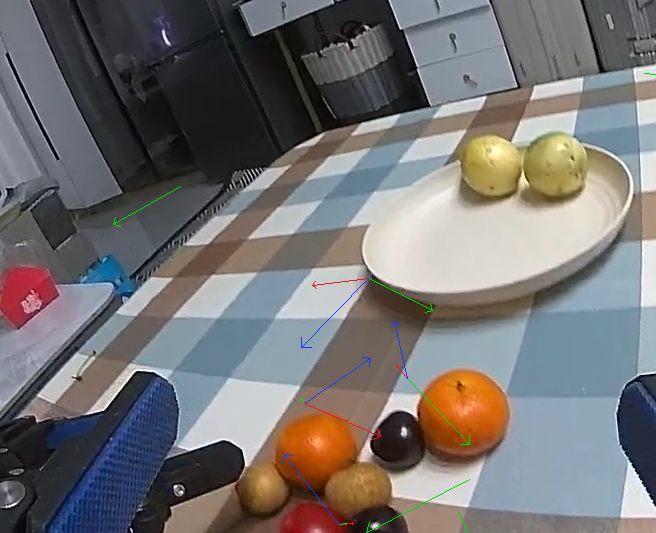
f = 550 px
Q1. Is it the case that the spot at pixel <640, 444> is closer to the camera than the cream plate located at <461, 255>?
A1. yes

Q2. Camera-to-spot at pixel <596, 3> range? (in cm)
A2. 144.5

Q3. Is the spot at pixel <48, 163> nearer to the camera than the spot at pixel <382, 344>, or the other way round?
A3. spot at pixel <382, 344>

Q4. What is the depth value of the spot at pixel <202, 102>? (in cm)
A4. 247.1

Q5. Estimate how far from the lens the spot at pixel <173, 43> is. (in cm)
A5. 232.8

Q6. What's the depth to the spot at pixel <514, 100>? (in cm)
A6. 61.9

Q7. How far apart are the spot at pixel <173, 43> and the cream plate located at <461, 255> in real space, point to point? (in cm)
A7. 235.5

